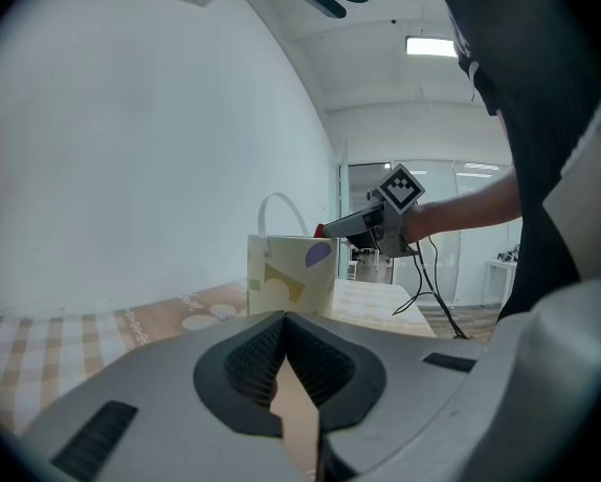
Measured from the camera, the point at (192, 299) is 0.36m away.
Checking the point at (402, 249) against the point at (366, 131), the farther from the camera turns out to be the point at (366, 131).
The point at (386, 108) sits 2.07m from the camera.
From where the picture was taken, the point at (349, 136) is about 2.43m away.
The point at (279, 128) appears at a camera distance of 0.81m.
